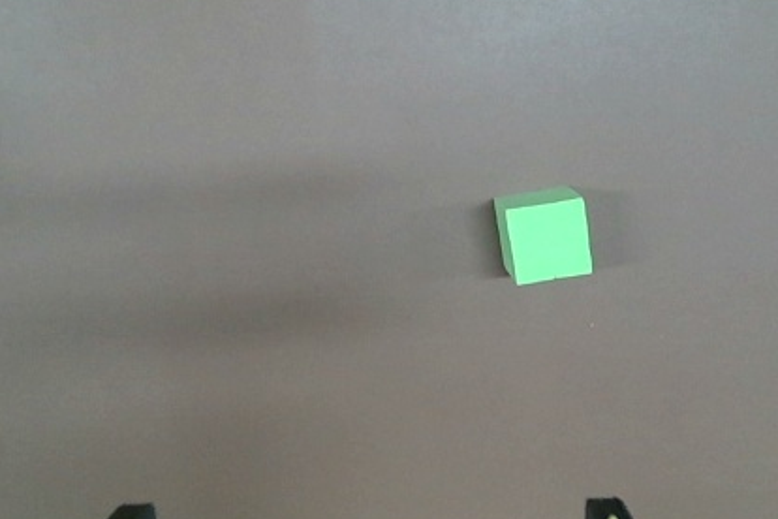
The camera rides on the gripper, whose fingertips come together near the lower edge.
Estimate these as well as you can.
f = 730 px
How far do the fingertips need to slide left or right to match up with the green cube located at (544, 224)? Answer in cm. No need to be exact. From here, 11 centimetres to the right.
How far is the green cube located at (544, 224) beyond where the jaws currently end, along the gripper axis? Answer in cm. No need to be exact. 38 centimetres.
